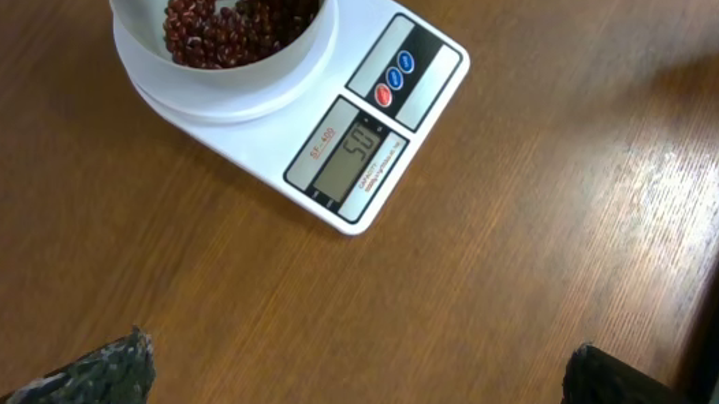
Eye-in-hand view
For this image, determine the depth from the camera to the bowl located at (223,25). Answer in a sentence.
The depth is 27.5 cm.

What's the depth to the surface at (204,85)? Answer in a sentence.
Its depth is about 26.0 cm.

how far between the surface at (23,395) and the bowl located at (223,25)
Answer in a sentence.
That's roughly 25.1 cm.

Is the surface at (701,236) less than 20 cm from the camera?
no

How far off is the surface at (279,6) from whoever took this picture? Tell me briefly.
About 27.2 cm from the camera.

